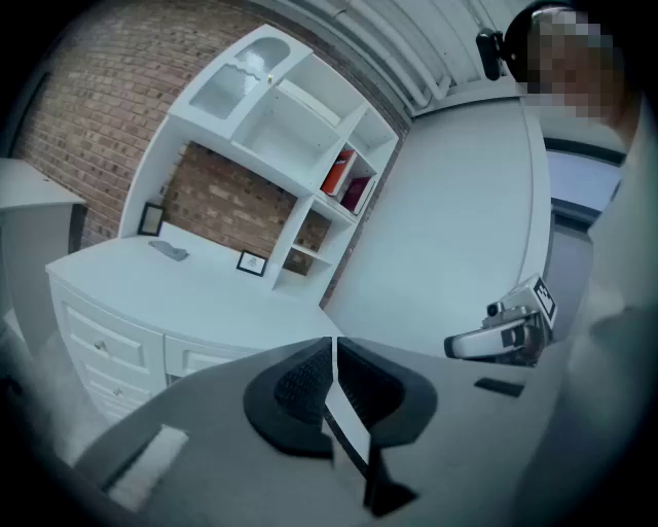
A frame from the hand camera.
Query: Work out how far point (210, 307) is from the camera's viewpoint. Round it. Tell me briefly.
Result: The range from the camera to point (210, 307) is 39 cm.
Query: Work out how far point (382, 176) is from the camera's viewpoint. Round it. Tell me briefly.
Result: The range from the camera to point (382, 176) is 121 cm.
Query: Work out how far point (264, 175) is from the camera's viewpoint. Round it. Tell me briefly.
Result: The range from the camera to point (264, 175) is 71 cm.
